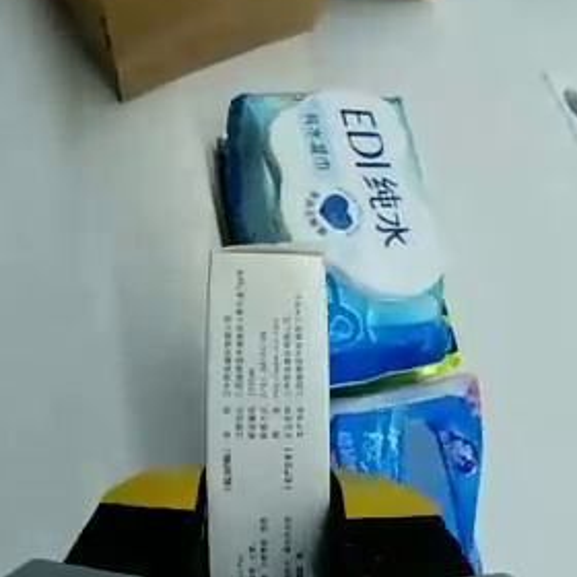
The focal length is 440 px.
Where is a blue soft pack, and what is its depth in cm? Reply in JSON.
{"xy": [322, 172], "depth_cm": 18.0}
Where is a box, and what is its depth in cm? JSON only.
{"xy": [268, 324], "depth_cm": 9.6}
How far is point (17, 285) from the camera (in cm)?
21.2
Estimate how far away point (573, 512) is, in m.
0.21
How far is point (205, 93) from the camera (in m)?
0.26
